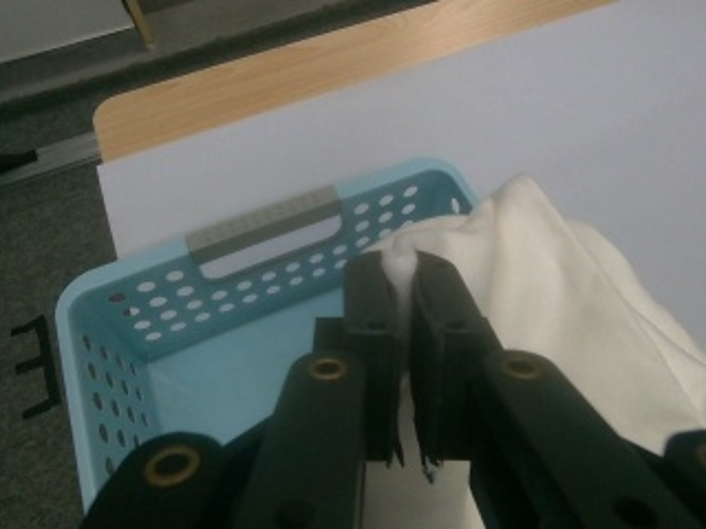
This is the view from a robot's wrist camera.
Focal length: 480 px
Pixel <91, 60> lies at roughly 126.2cm from the camera.
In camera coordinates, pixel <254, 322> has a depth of 30.0cm.
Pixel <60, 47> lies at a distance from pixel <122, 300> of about 130.2cm.
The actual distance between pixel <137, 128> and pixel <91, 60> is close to 108.7cm.
